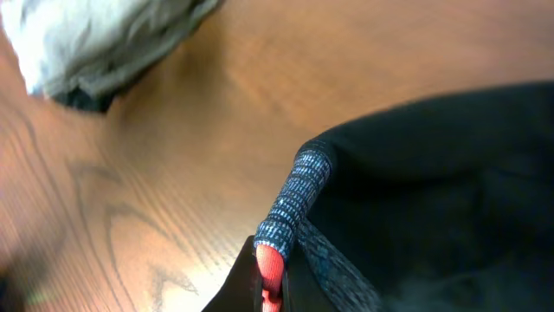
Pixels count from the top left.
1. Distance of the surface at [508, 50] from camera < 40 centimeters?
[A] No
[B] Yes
[B] Yes
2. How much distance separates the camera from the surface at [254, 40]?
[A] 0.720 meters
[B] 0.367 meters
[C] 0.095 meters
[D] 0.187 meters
[B] 0.367 meters
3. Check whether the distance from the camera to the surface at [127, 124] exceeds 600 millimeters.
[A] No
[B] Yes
[A] No
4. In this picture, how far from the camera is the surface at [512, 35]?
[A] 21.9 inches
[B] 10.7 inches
[B] 10.7 inches
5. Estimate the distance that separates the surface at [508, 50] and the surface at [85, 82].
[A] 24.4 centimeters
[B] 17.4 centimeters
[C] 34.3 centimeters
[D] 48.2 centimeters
[D] 48.2 centimeters
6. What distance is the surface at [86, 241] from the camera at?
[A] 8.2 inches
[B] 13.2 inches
[B] 13.2 inches
